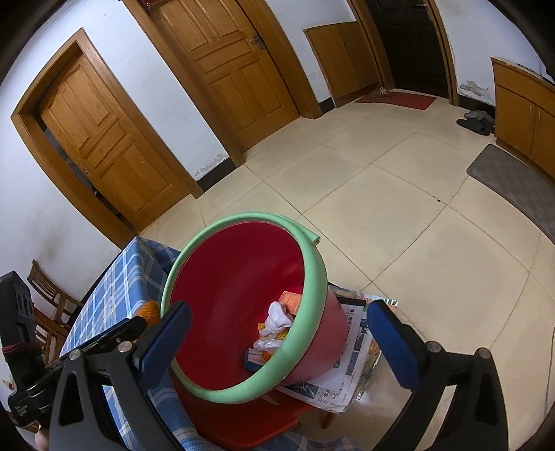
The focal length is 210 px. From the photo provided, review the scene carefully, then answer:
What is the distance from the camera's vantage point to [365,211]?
89.8cm

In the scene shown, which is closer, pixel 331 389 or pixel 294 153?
pixel 331 389

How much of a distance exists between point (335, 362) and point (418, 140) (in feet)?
4.44

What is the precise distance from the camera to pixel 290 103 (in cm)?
184.6

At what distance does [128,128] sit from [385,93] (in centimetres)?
242.2

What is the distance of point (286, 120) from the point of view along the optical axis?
1.94 meters

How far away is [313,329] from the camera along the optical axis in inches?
6.40

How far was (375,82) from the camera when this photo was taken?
5.637 feet

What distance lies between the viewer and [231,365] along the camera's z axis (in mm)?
327

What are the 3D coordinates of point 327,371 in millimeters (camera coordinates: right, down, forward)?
(90, 235, 328)

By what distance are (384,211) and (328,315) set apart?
0.77 m

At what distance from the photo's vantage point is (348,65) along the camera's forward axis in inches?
59.52

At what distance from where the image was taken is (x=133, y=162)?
1.51m

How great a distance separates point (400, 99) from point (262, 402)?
2365 mm

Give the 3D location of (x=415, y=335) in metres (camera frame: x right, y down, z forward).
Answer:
(0.059, 0.041, 0.071)

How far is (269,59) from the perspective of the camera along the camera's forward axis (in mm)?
1486

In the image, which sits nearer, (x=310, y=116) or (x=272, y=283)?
(x=272, y=283)

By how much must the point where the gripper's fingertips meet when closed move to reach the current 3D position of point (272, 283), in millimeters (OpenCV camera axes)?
(-12, 48, 289)

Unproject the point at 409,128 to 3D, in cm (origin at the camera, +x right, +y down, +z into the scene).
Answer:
(91.8, -79.0, 113.3)

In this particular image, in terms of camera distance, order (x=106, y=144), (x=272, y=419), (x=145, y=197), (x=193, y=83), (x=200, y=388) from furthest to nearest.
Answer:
1. (x=145, y=197)
2. (x=106, y=144)
3. (x=193, y=83)
4. (x=272, y=419)
5. (x=200, y=388)

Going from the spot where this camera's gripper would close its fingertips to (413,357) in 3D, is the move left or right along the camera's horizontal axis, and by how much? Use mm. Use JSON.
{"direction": "right", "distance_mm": 50}

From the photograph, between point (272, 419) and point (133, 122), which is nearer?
point (272, 419)

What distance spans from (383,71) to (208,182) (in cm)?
219.8

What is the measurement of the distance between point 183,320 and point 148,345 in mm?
30

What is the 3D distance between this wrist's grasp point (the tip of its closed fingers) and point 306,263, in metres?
0.07

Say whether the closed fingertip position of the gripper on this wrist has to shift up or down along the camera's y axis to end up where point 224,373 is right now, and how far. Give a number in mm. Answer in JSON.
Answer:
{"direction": "down", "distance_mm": 176}

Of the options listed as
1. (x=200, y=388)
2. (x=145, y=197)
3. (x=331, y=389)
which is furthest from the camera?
(x=145, y=197)
